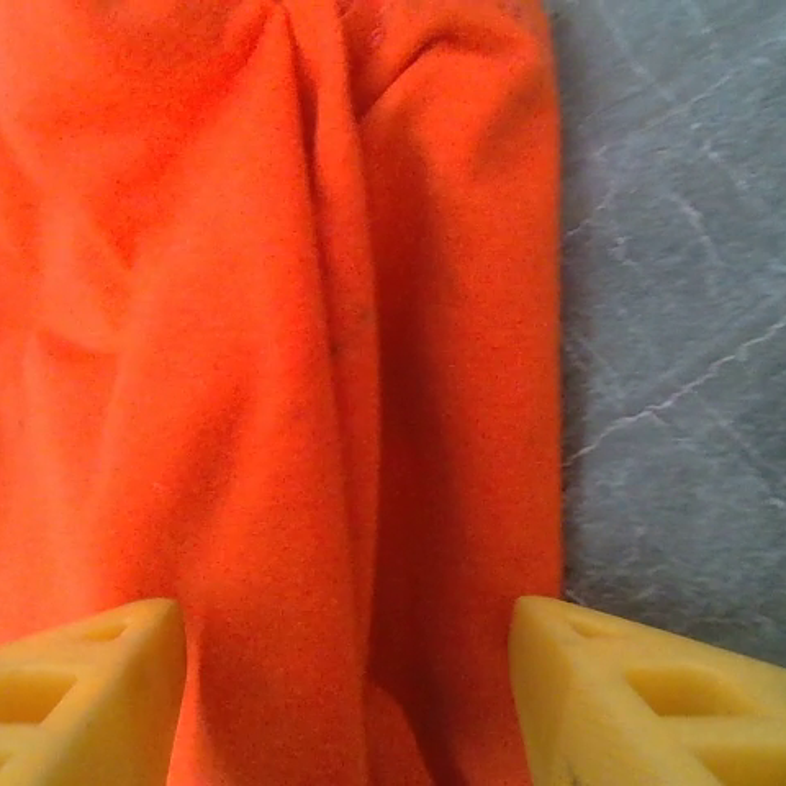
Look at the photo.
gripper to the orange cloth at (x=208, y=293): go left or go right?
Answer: Left
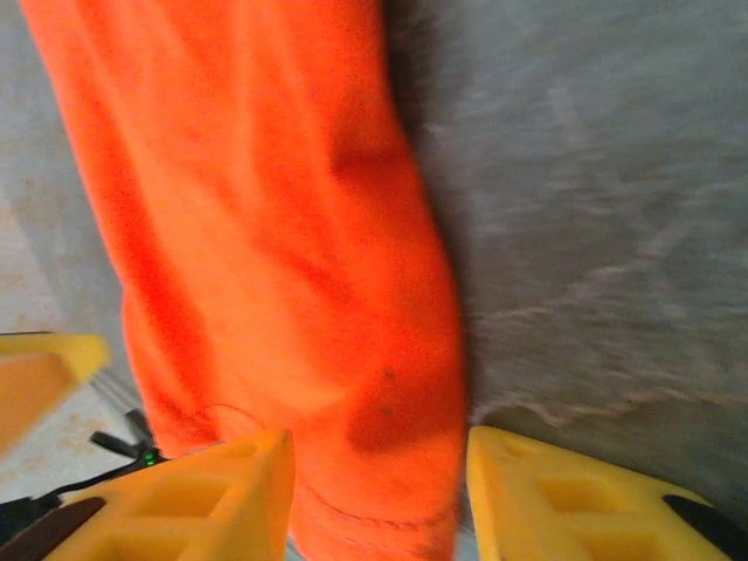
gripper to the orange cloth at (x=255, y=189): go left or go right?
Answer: Left
